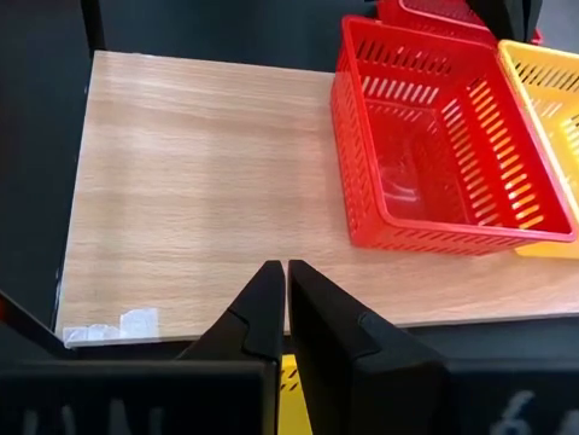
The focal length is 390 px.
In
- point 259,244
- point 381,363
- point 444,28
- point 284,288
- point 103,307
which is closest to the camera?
point 381,363

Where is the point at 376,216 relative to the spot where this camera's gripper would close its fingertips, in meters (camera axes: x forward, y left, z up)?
(0.104, -0.046, 0.019)

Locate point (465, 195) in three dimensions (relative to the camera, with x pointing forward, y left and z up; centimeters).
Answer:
(28.1, -12.0, 1.5)

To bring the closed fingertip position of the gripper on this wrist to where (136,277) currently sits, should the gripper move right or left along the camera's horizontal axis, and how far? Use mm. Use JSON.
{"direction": "left", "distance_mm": 81}

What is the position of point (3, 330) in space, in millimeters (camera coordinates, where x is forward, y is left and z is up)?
(203, 160, -63)

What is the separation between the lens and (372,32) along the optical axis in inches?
10.25

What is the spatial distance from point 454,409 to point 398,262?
22.1 centimetres

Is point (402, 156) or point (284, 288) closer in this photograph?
point (284, 288)

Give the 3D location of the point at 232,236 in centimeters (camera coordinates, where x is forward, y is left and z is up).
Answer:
(22.7, 3.4, -1.1)

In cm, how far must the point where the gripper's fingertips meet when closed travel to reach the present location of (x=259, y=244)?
12.1

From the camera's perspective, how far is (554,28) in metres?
2.512

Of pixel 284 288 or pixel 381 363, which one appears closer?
pixel 381 363

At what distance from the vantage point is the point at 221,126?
0.263 meters

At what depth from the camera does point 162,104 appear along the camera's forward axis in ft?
0.844

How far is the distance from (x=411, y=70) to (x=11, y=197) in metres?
0.289

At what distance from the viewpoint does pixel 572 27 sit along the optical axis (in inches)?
101.46

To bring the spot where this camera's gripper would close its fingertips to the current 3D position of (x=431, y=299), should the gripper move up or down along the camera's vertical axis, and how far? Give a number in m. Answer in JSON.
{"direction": "down", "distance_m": 0.031}

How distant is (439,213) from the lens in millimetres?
281

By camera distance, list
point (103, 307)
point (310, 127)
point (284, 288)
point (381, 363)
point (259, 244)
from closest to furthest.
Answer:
point (381, 363) → point (284, 288) → point (103, 307) → point (259, 244) → point (310, 127)

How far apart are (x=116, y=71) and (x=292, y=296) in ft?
0.784

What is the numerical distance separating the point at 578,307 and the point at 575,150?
129mm

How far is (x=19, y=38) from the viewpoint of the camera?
1.007 ft

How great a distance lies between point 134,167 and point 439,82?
22.6cm

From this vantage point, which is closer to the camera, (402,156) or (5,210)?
(5,210)

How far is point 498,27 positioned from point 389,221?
18.6cm

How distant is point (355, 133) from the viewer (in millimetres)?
240

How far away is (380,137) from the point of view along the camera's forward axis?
302 millimetres
